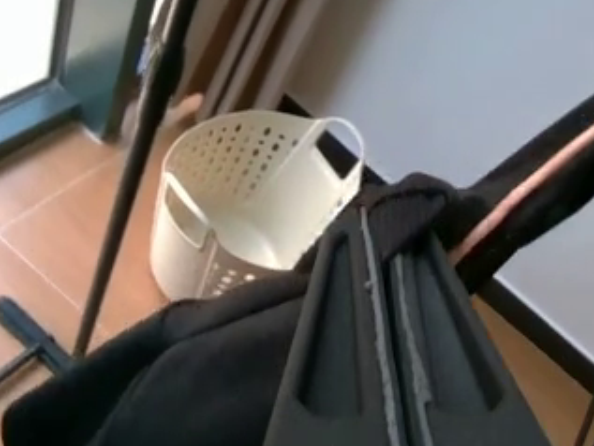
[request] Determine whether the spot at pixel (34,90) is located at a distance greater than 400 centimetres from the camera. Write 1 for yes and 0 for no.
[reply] 0
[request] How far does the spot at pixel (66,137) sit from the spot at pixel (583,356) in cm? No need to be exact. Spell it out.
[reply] one hundred forty-four centimetres
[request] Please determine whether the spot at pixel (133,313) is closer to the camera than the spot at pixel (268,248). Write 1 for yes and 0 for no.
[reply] 1
